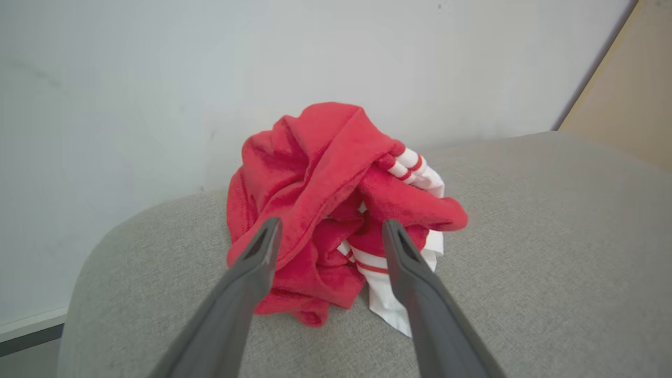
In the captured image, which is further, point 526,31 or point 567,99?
point 567,99

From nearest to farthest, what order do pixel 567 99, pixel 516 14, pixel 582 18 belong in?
pixel 516 14 < pixel 582 18 < pixel 567 99

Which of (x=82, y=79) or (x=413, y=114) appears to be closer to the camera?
(x=82, y=79)

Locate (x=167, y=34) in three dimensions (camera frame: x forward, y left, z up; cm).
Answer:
(25.9, 17.6, 18.2)

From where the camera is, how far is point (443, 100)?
503mm

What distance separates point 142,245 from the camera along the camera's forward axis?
0.699ft

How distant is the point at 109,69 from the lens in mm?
253

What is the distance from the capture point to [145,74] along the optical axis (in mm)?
272

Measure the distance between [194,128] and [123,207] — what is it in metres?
0.153

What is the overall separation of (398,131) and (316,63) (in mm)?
218

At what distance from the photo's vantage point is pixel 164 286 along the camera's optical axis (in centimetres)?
17.9

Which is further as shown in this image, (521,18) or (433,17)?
(521,18)

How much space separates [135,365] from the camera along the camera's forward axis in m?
0.145

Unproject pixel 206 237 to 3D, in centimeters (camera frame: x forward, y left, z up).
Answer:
(21.2, 10.8, -2.5)

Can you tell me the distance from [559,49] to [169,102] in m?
0.828

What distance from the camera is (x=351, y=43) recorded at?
0.354 meters

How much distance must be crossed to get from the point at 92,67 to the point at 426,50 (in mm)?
446

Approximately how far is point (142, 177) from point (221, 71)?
176 mm

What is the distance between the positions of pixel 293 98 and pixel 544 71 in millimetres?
645

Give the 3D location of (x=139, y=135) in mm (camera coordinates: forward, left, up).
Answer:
(305, 238, 88)

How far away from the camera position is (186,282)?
0.180 metres

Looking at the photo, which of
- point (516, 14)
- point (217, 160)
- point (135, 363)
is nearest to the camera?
point (135, 363)

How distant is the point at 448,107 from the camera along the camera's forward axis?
523 millimetres
